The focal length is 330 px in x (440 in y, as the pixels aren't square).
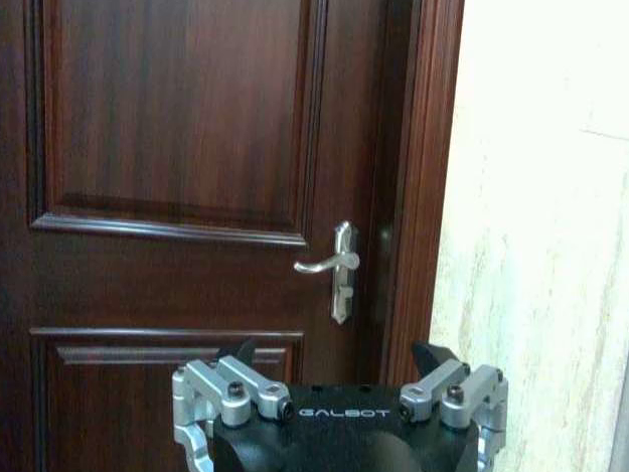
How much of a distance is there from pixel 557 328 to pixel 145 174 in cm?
76.5

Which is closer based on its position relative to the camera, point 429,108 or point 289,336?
point 429,108

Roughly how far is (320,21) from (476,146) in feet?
1.016

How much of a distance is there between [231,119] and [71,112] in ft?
0.778

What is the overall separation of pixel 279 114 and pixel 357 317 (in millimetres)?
310

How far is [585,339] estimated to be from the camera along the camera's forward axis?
628 mm

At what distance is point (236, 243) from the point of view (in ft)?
1.853

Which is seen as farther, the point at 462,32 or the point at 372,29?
the point at 372,29

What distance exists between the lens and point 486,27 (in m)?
0.533

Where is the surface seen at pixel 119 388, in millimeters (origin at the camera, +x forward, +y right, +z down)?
(545, -324, 191)

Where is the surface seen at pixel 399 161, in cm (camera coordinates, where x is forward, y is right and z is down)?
(53.8, 13.9, -9.2)

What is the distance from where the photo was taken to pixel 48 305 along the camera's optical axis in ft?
1.685

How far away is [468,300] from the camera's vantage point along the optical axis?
22.40 inches

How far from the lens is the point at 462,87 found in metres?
0.534

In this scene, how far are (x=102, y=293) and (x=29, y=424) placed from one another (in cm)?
19.2

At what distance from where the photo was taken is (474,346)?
0.580m

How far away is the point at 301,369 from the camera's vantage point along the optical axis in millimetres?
610

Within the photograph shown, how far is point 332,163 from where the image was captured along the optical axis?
23.22 inches

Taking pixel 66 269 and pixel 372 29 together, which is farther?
pixel 372 29

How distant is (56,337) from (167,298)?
0.558 ft

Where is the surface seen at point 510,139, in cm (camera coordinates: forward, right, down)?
(55.9, 33.8, -12.5)
